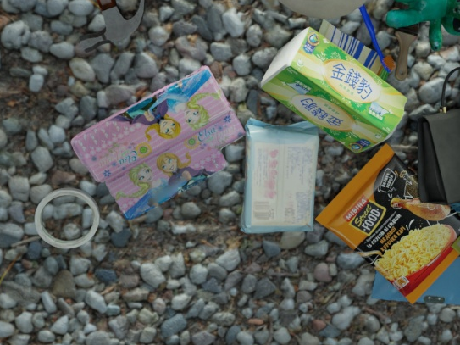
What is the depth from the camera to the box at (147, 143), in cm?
117.1
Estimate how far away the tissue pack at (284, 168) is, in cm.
119.1
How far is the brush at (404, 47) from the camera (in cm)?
119.1
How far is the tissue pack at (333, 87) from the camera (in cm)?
116.9
